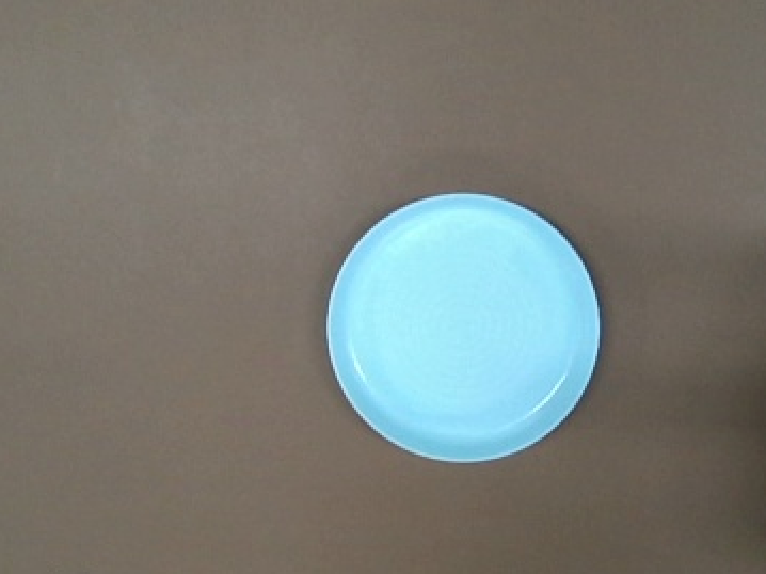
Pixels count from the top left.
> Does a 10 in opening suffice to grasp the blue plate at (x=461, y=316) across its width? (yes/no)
Yes.
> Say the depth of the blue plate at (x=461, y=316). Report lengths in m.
Roughly 0.579 m.
